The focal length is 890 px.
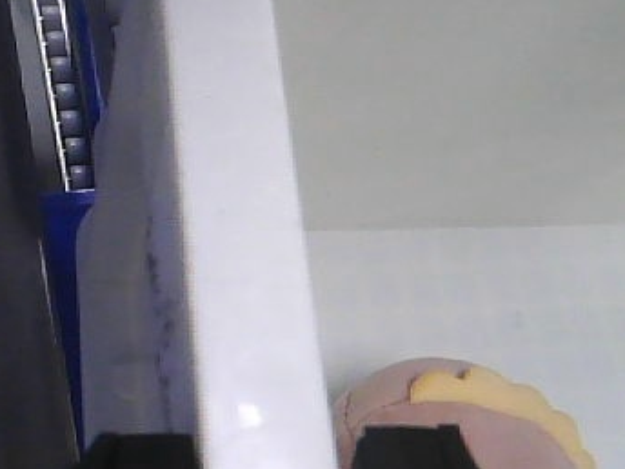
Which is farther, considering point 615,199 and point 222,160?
point 615,199

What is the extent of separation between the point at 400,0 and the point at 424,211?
0.437 ft

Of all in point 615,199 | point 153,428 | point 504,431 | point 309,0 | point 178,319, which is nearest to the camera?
point 178,319

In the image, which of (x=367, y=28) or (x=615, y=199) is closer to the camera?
(x=367, y=28)

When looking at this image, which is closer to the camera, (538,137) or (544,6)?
(544,6)

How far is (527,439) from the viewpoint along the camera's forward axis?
0.881 feet

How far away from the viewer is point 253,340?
0.09 meters

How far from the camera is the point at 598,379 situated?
1.188 feet

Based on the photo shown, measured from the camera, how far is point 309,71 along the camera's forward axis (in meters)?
0.26

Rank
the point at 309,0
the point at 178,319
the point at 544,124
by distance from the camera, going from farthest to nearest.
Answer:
the point at 544,124, the point at 309,0, the point at 178,319

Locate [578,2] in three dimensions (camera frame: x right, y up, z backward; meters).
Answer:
(0.072, 0.063, -0.251)

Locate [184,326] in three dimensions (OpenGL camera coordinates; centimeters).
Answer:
(-1.4, -1.0, -9.8)

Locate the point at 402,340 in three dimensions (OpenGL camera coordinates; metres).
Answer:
(0.034, -0.041, -0.345)

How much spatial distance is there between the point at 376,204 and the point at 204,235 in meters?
0.25

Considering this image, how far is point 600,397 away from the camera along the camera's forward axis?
1.177 feet

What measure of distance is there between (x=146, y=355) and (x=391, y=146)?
160 millimetres

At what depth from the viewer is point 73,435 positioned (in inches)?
13.87

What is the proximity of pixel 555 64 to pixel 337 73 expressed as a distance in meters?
0.07

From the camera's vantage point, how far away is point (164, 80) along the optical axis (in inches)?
4.37

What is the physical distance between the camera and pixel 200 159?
104 mm

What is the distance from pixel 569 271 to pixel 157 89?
295 mm

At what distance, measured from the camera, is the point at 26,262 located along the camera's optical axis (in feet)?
1.27

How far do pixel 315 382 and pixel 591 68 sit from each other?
0.22 metres
